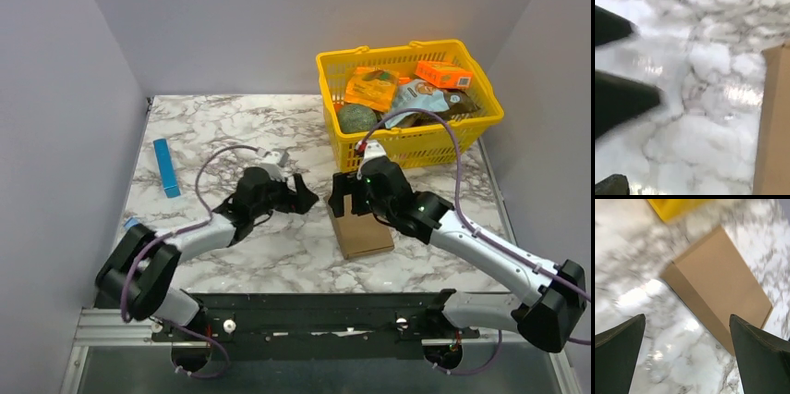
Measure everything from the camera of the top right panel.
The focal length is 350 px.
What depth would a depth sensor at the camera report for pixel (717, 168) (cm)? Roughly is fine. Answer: 33
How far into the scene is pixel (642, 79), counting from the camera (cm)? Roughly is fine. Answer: 36
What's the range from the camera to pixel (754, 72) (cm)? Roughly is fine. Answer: 33
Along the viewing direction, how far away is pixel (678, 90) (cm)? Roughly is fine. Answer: 35
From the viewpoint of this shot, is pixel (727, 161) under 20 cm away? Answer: No.
